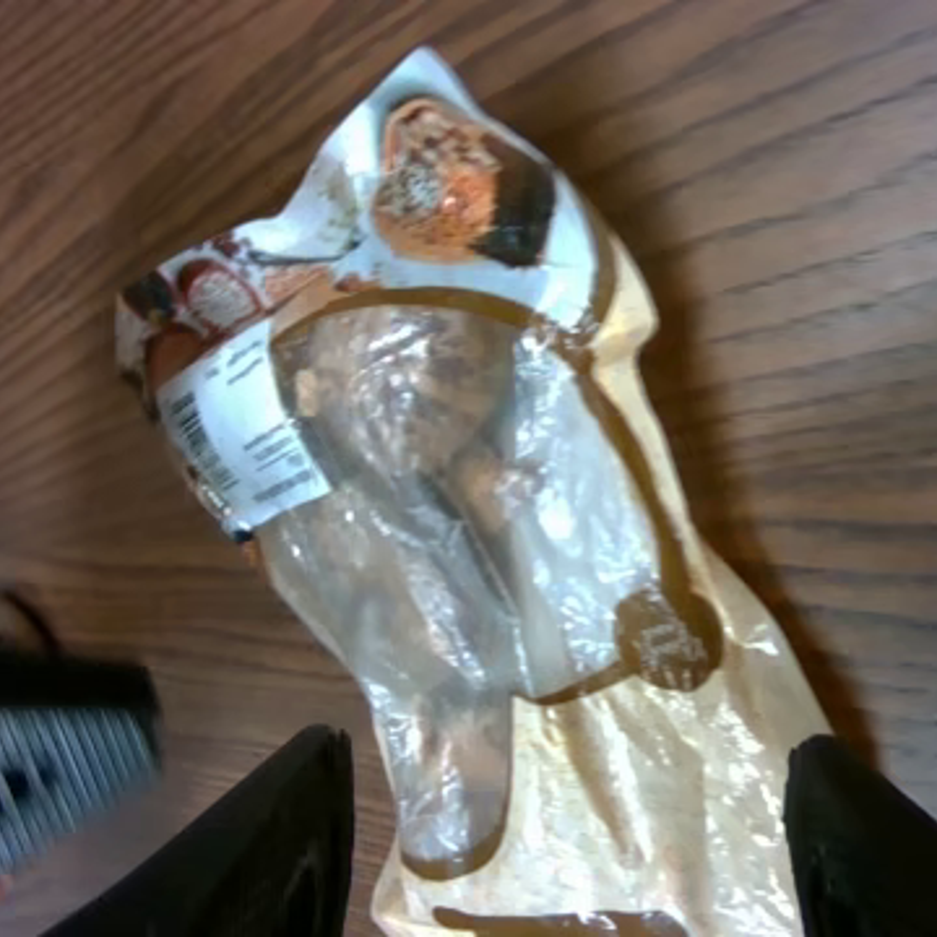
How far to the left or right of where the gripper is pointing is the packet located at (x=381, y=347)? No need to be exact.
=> left 0.04 m
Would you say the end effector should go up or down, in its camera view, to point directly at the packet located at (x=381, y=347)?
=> up
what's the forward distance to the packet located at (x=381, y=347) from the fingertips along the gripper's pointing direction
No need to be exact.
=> 0.08 m
